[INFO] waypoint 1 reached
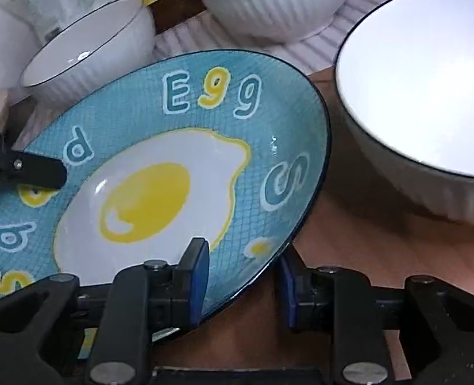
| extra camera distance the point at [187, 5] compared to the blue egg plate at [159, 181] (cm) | 17 |
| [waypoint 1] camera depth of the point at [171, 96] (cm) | 24 |
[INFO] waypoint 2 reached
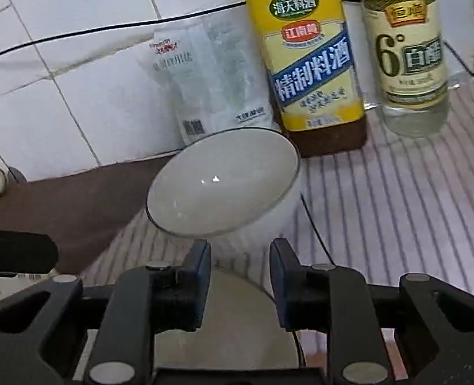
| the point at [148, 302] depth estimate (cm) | 8 |
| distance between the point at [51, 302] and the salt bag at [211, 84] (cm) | 32 |
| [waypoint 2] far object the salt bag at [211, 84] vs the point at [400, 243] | salt bag at [211, 84] |
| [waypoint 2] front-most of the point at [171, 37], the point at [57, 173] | point at [171, 37] |
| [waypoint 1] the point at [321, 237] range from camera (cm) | 19 |
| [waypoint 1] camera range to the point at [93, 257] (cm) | 20 |
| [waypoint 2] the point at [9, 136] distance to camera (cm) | 49 |
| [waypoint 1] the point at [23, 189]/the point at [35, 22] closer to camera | point at [23, 189] |
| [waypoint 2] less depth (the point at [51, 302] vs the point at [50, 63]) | point at [51, 302] |
